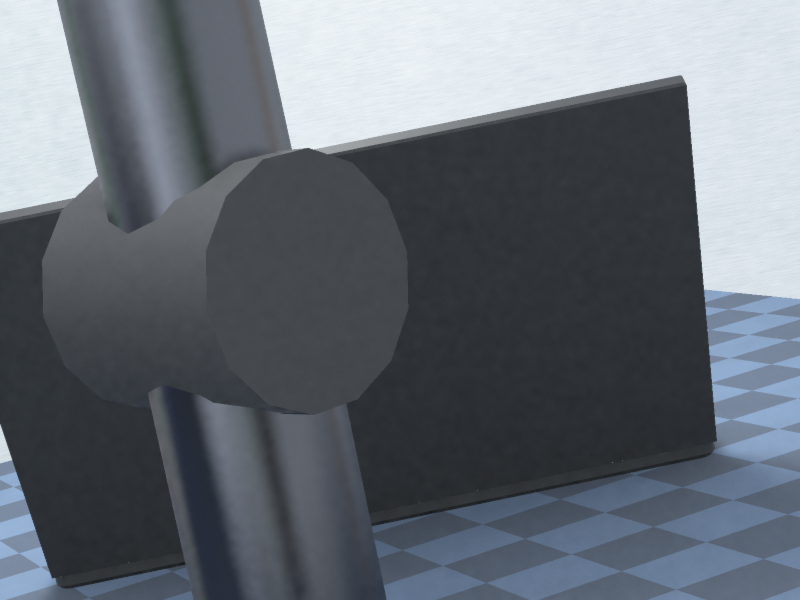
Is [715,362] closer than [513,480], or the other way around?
[513,480]

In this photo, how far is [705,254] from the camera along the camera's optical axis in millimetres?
3376

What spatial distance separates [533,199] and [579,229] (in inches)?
1.03

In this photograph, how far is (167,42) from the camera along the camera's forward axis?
0.600m

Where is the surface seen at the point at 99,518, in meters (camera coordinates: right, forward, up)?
(-0.134, 0.962, -0.097)

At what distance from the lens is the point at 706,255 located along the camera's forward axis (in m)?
3.377

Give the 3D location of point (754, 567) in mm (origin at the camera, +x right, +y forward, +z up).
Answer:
(133, 815, -101)

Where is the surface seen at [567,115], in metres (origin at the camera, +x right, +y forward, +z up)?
(0.068, 0.876, 0.075)

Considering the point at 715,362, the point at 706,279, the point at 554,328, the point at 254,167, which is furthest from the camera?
the point at 706,279

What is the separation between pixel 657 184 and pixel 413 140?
0.107 meters

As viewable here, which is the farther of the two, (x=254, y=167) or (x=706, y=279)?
(x=706, y=279)

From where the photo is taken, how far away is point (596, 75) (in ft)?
10.937

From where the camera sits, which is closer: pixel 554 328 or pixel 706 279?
pixel 554 328

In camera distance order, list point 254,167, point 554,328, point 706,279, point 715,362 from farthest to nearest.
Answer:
point 706,279, point 715,362, point 554,328, point 254,167

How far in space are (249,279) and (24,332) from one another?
0.326m

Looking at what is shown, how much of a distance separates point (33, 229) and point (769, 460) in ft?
1.114

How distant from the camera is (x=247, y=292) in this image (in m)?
0.595

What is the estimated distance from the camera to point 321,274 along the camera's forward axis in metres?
0.613

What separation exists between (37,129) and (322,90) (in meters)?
0.446

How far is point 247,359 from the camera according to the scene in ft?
1.951

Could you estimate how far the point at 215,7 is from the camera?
0.605m

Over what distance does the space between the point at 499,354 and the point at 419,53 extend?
242.3 cm

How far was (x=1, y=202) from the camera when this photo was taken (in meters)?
3.369
